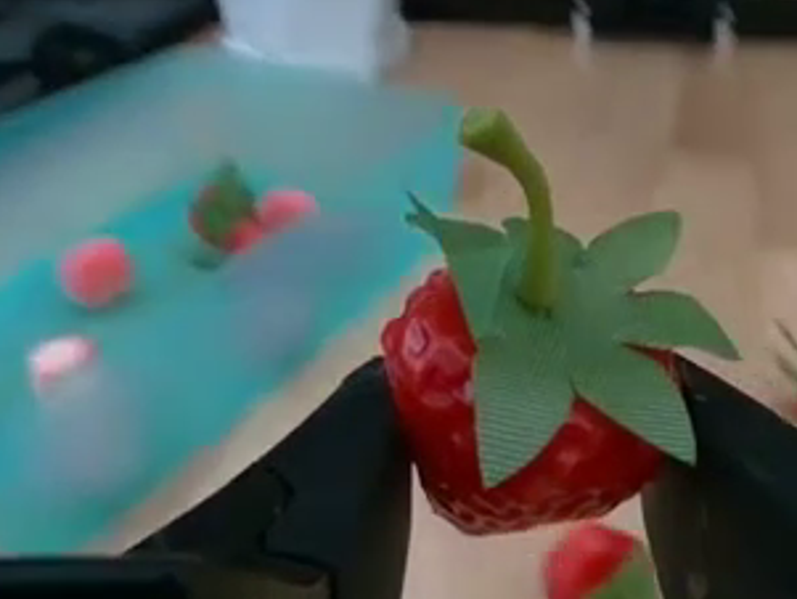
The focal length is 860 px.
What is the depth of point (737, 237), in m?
0.420
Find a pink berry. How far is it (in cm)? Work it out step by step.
Position in the image: (99, 269)
Edges: (66, 292), (125, 252)
Apparent size = √((125 - 66)² + (292 - 252)²) = 71 px
Real size ≈ 3.0 cm
Distance from the camera = focal length × real size / apparent size = 860 × 3.0 / 71 = 36.3 cm
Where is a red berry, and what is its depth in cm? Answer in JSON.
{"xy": [597, 465], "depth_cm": 8.1}
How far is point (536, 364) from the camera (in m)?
0.083
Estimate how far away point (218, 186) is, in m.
0.417
